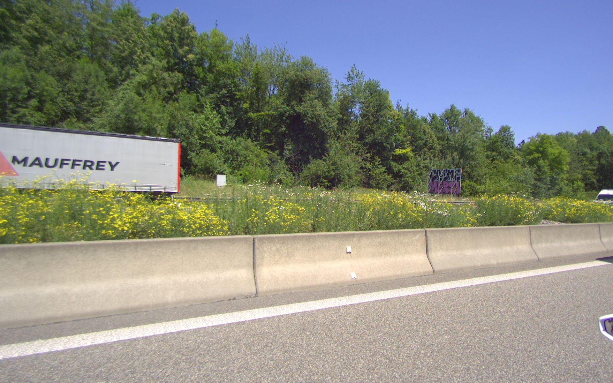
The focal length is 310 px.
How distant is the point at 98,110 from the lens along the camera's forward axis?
30.4m

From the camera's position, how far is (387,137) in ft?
155

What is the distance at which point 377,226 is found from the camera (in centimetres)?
664

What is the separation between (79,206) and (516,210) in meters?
9.64

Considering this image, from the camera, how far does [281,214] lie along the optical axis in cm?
547

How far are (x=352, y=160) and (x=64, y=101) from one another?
105 ft

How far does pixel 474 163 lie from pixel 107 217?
198 ft

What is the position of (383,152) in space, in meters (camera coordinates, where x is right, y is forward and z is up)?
(13.38, 56.40, 7.21)

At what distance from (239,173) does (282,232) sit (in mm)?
27199

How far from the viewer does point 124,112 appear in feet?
90.7

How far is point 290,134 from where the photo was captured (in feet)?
142

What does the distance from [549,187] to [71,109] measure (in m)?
69.5

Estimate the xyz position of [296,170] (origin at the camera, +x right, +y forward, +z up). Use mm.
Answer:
(-1420, 35824, 2593)

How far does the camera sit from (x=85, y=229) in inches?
161

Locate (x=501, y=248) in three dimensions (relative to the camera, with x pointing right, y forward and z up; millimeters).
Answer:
(4445, 7268, -1215)

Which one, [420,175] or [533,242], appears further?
[420,175]

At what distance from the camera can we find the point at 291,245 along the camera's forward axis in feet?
16.1

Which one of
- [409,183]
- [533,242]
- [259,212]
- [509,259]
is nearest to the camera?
[259,212]

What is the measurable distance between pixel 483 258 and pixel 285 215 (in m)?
4.46

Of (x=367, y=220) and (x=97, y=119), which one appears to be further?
(x=97, y=119)

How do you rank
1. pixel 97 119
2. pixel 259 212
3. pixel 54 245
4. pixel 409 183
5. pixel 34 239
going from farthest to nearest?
pixel 409 183 → pixel 97 119 → pixel 259 212 → pixel 34 239 → pixel 54 245

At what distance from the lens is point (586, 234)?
359 inches

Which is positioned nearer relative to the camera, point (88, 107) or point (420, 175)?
point (88, 107)
